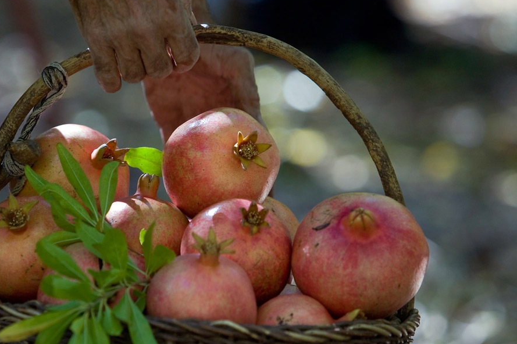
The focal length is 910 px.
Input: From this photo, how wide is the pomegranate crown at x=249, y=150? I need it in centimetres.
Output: 3 cm
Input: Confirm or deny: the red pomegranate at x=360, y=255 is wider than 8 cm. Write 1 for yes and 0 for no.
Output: 1
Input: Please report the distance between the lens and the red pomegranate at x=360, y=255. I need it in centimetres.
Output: 64 cm
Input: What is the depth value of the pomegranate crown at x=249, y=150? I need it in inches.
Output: 28 in
